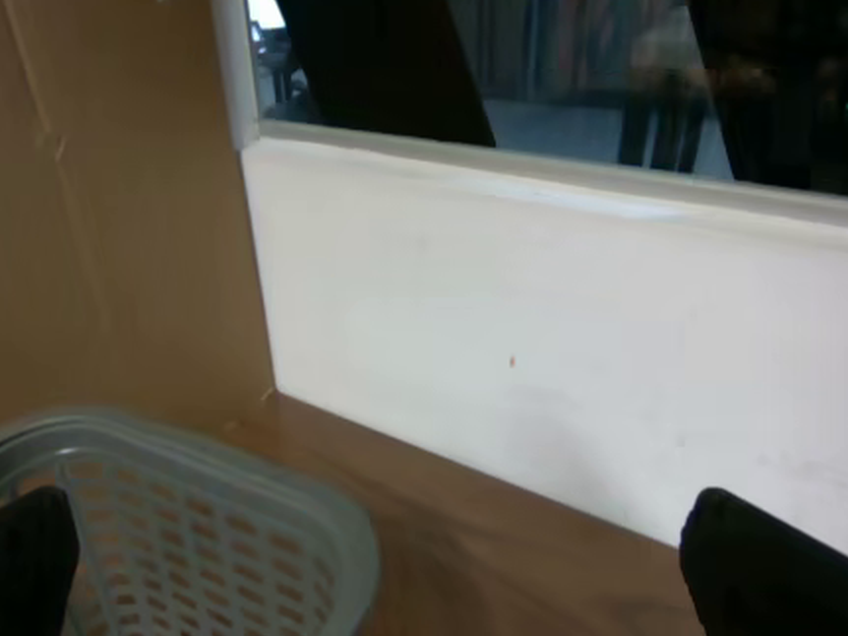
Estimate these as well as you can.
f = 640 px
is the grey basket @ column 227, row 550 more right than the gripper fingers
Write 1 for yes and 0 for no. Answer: 0
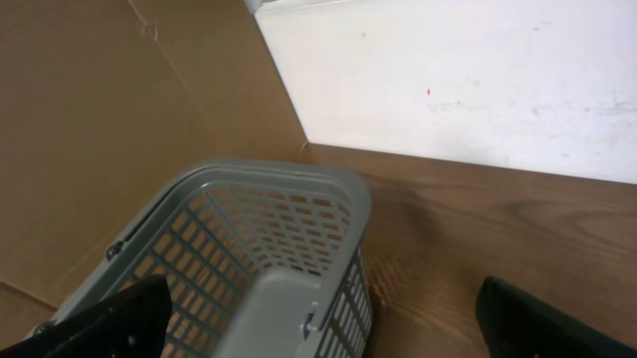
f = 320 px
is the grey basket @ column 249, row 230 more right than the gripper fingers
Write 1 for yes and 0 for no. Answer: 0
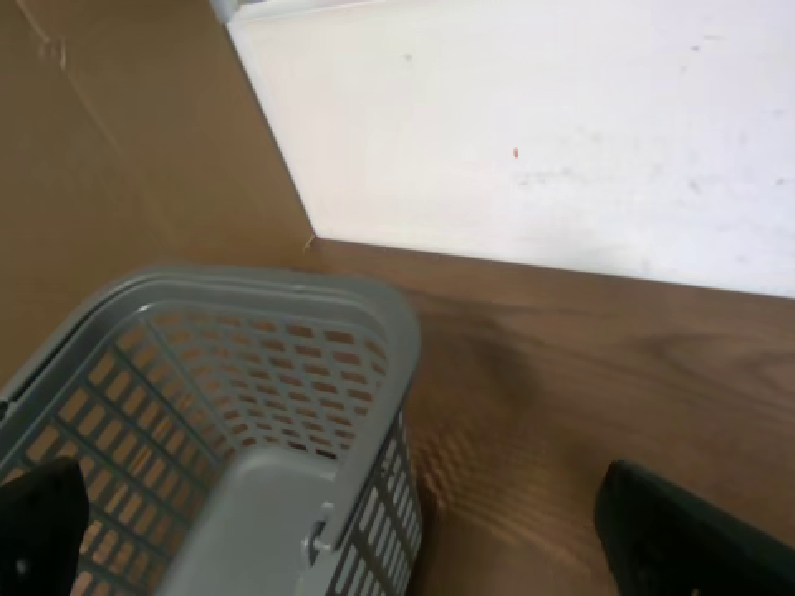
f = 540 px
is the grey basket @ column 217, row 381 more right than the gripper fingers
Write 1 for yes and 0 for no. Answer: 0
